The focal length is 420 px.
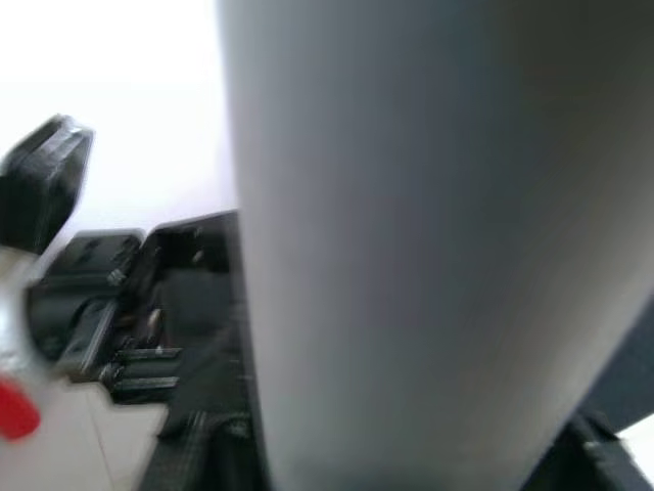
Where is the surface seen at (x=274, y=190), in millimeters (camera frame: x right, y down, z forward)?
(-6, -6, 48)

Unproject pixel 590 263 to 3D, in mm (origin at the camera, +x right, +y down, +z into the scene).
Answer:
(28, 3, 45)

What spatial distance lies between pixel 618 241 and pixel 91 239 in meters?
0.180

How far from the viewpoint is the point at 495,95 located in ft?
0.128

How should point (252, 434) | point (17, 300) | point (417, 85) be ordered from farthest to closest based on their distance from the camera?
1. point (17, 300)
2. point (252, 434)
3. point (417, 85)

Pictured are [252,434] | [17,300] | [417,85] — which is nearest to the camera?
[417,85]

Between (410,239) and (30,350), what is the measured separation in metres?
0.168

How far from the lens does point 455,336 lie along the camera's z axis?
0.157ft

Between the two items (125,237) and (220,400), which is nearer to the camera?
(220,400)

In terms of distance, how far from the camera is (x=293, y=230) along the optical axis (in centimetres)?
4.8

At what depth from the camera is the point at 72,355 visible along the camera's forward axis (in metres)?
0.147

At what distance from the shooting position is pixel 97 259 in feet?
0.529

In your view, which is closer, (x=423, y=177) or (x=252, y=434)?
(x=423, y=177)

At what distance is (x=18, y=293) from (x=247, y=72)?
15.1cm

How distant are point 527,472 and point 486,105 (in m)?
0.061

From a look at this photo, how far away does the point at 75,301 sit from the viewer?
156 mm

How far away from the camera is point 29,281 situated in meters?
0.150

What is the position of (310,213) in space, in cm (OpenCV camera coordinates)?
(-0.2, -0.3, 4.6)

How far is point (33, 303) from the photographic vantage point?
0.152 meters

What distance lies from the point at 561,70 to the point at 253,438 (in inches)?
2.40

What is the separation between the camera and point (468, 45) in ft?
0.125

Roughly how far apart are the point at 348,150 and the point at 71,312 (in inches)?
6.14

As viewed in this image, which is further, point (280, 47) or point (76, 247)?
point (76, 247)
